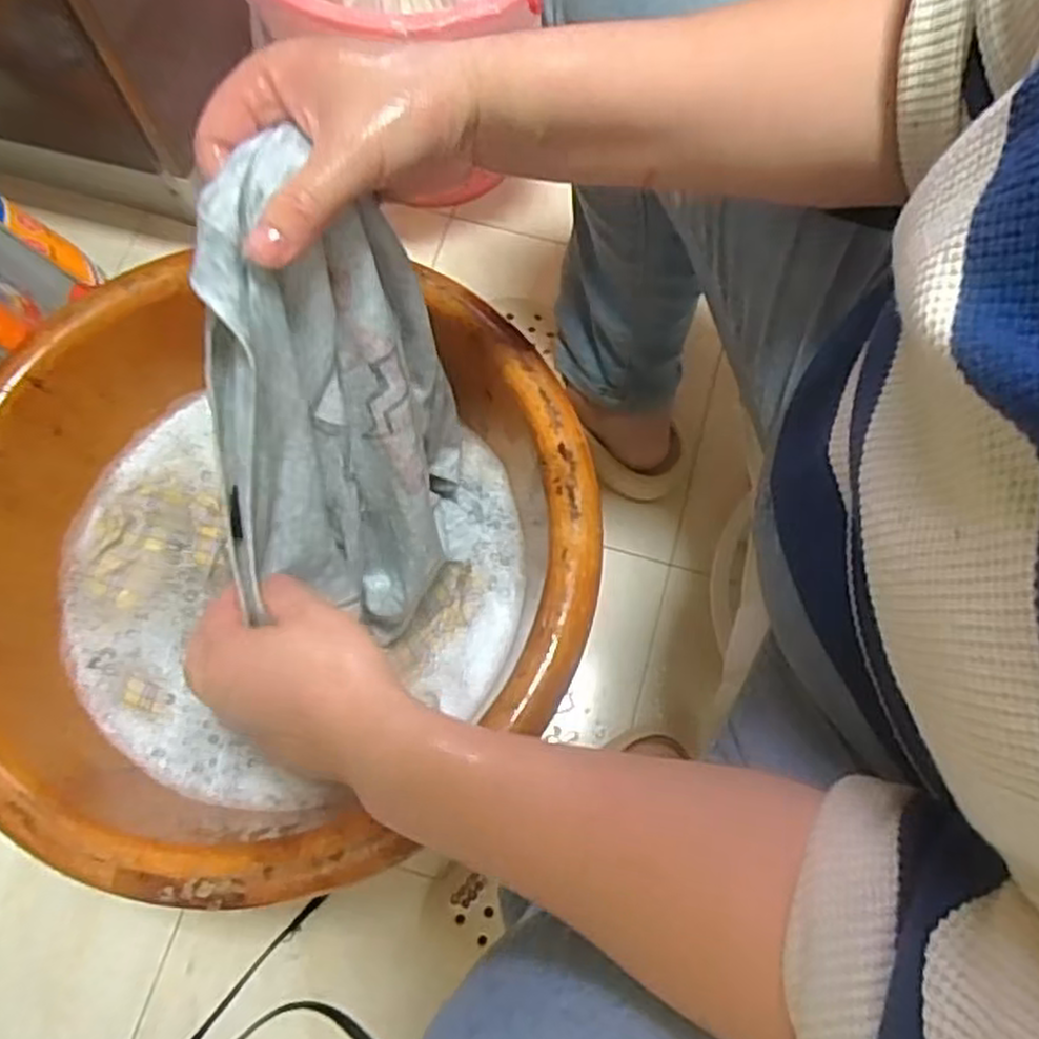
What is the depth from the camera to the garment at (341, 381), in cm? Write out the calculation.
Edges: (296, 129), (364, 624)
True size across the line of sight: about 25.0 cm
Size in pixels = sqrt((364 - 296)^2 + (624 - 129)^2) = 500 px
Focal length: about 800 px
Depth = focal length * true size / size in pixels = 800 * 25.0 / 500 = 40.0 cm
